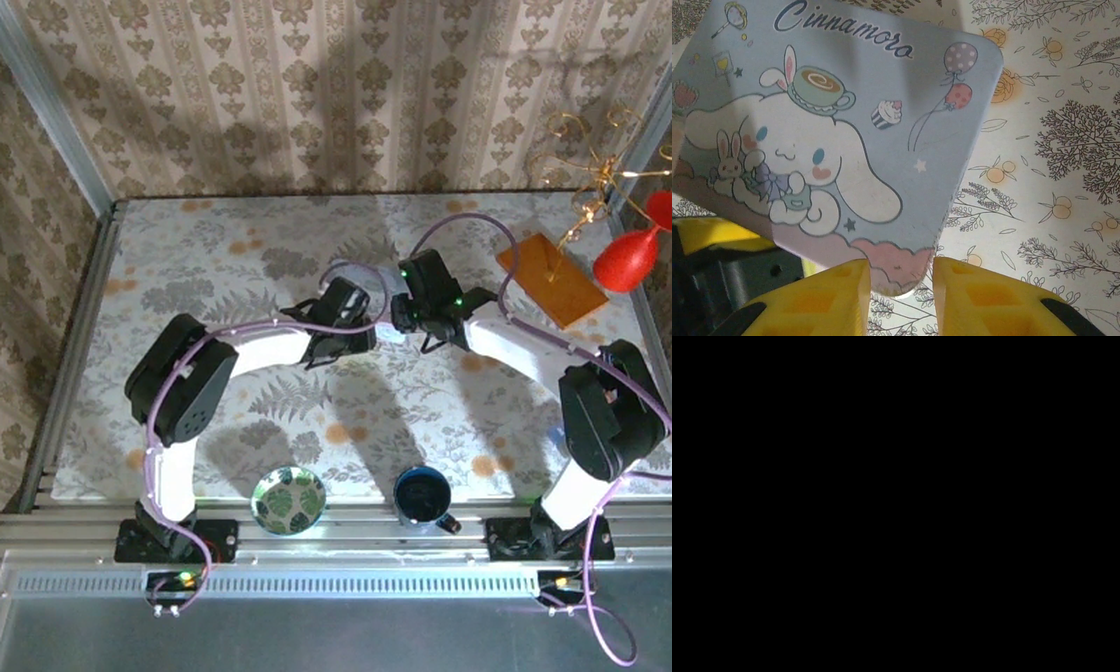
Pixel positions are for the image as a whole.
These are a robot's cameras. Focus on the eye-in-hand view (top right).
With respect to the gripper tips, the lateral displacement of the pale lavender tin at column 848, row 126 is 2cm left.
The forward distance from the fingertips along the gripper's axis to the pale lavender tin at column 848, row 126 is 4cm.
